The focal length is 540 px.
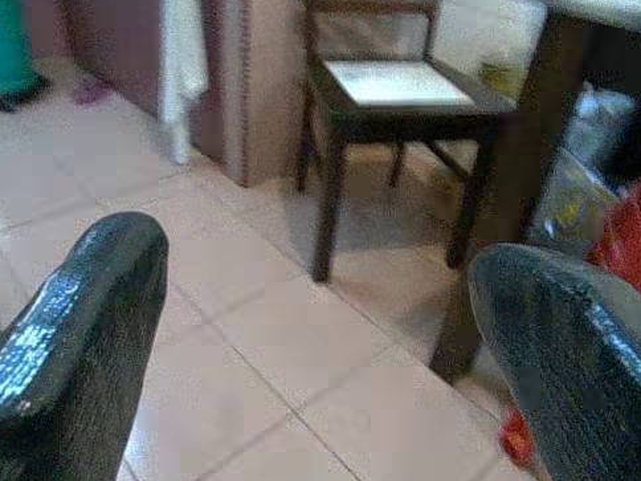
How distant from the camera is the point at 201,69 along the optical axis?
1.413m

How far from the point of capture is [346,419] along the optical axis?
3.203ft

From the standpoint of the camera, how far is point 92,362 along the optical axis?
0.211ft

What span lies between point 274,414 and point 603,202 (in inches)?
28.63

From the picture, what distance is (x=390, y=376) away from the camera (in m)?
1.058

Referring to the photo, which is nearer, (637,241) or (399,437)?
(637,241)

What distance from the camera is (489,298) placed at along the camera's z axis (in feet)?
0.328

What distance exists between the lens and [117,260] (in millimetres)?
78

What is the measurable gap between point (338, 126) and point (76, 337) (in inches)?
38.36

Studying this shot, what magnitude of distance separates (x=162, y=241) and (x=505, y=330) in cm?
6.2

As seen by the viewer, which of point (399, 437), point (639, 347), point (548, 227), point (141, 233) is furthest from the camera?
point (548, 227)

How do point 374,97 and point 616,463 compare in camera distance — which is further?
point 374,97

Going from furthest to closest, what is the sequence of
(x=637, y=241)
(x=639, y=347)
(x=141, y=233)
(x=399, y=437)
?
(x=399, y=437) → (x=637, y=241) → (x=141, y=233) → (x=639, y=347)

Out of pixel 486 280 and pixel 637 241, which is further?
pixel 637 241

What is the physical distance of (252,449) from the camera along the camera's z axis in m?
0.914

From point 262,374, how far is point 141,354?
97.6cm

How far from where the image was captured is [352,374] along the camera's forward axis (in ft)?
3.455

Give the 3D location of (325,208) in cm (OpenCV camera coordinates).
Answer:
(0.9, -6.7, 112.2)

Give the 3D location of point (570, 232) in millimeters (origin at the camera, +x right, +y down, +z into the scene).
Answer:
(500, -17, 1110)

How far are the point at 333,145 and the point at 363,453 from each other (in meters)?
0.555

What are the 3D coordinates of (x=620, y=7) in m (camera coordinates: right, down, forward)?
(0.320, -0.250, 0.583)

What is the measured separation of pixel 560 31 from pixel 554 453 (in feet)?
2.290

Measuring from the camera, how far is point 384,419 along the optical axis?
3.232 ft
